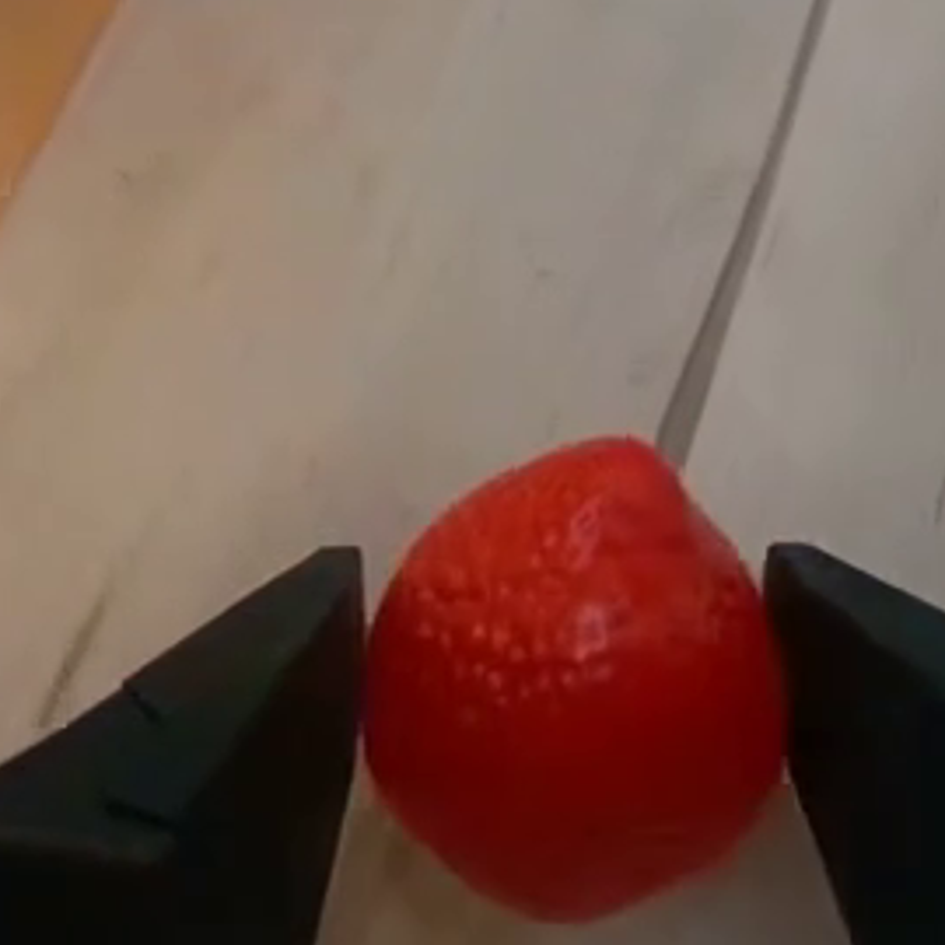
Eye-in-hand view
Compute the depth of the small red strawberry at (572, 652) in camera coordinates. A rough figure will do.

9 cm.

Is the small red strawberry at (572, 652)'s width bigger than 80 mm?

no

